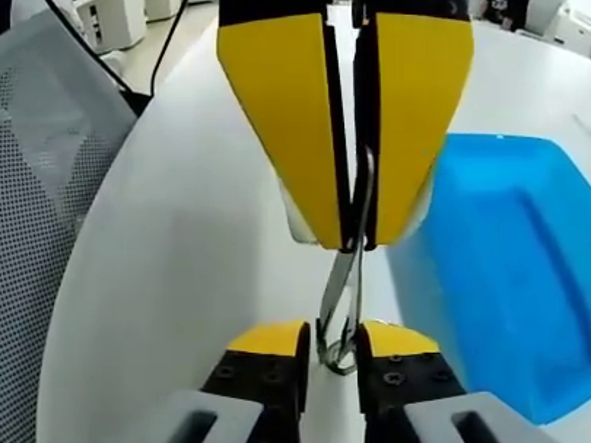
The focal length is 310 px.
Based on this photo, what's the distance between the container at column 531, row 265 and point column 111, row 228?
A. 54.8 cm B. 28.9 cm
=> B
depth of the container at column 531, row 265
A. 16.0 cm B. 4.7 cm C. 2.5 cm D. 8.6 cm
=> A
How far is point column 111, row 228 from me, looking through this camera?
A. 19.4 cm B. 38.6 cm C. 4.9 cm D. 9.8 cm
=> A
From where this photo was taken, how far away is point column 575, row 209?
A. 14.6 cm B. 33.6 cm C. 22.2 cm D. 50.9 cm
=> A
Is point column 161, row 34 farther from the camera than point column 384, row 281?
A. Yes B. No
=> A
